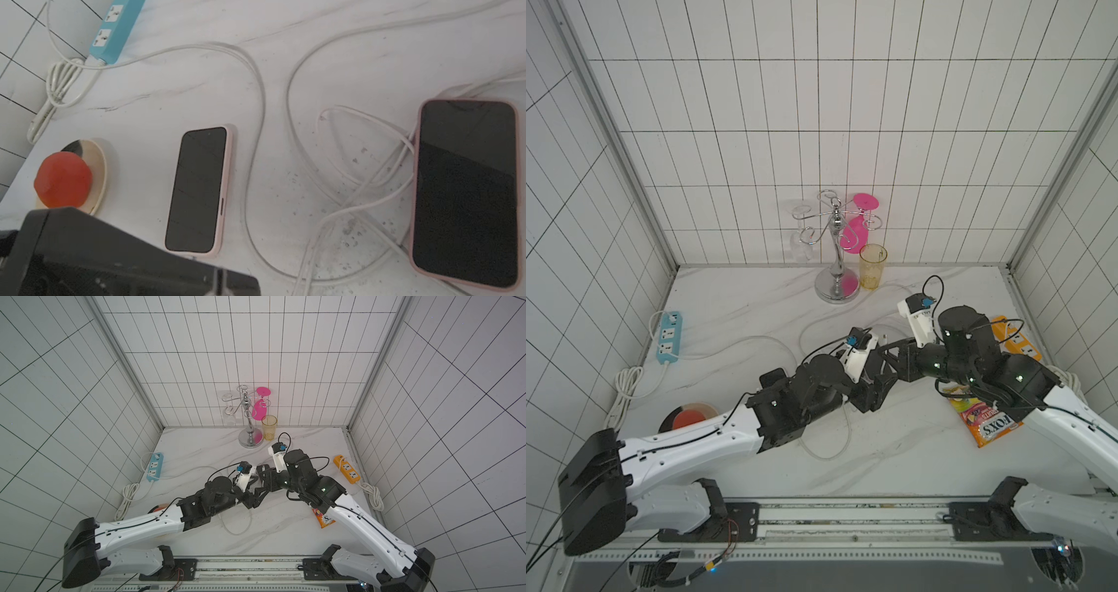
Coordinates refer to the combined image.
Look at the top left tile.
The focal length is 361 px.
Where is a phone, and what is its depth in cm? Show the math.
Pixel: (465, 192)
Opposite edges: (465, 99), (465, 283)
Span in the image = 283 - 99 = 184 px
Actual span ≈ 14.8 cm
Depth = focal length × actual span / span in the image = 361 × 14.8 / 184 = 29.0 cm
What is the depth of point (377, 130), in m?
0.37
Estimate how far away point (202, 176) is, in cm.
44.5
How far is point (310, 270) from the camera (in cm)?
34.3
